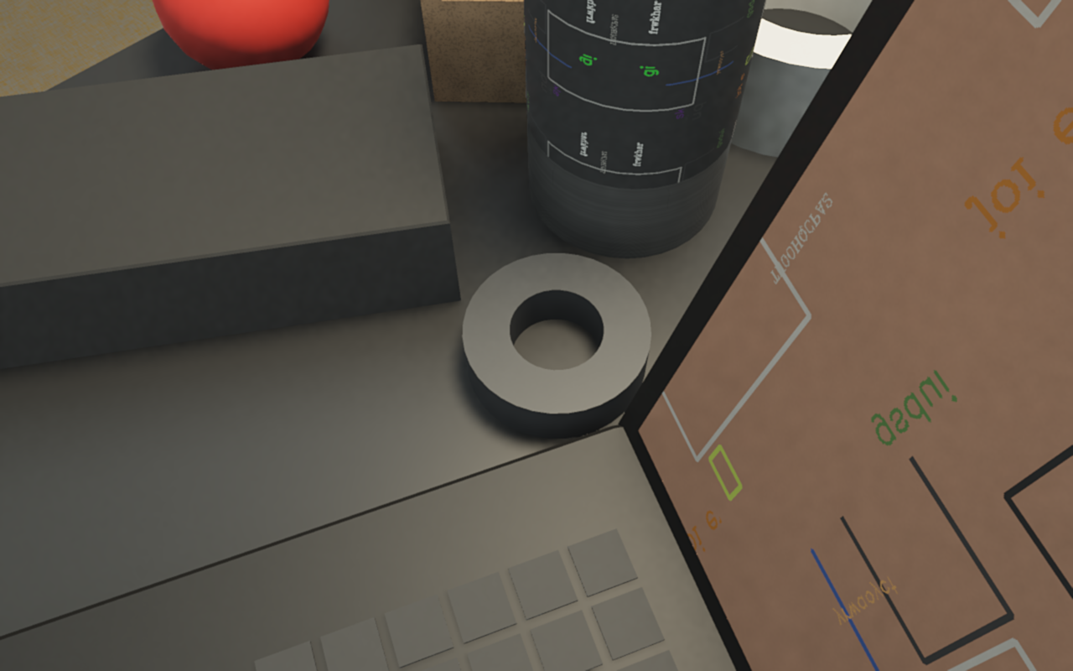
Farther one, pixel <878, 75> or pixel <2, 480>?
=> Pixel <2, 480> is deeper.
Estimate how far from the lens pixel <862, 216> is. Use centimetres.
=> Estimated at 18.3 centimetres.
Range to pixel <433, 482>? Use centimetres.
=> About 29.6 centimetres from the camera.
Next, the distance between pixel <889, 174> and pixel <878, 75>. Use centimetres.
=> About 1.9 centimetres, straight-line.
